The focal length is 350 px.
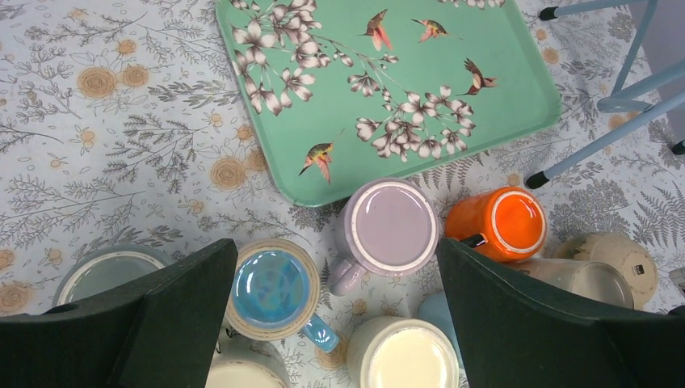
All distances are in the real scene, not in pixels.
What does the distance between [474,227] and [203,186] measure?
315 mm

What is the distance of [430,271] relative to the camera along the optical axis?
0.440 meters

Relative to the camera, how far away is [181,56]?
425 mm

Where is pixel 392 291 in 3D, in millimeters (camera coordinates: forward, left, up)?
(424, -59, -114)

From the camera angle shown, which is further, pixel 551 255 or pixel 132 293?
pixel 551 255

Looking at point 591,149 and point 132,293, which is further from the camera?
point 591,149

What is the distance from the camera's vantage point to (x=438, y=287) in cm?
43.8

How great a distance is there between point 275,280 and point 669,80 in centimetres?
54.6

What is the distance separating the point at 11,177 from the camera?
36.0 centimetres

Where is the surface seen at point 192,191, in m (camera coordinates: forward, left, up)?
(0.396, 0.173, 0.007)

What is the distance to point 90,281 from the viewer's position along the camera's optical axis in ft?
0.929

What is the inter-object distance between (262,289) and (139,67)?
1.045 ft

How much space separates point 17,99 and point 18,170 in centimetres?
8.2

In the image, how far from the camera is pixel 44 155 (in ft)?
1.215

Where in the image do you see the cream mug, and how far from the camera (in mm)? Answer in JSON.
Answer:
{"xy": [580, 279], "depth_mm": 331}

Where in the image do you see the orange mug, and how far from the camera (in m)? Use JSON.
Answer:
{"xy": [497, 222], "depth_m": 0.380}

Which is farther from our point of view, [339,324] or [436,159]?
[436,159]

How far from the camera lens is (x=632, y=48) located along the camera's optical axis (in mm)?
481

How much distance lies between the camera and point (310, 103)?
0.446 metres
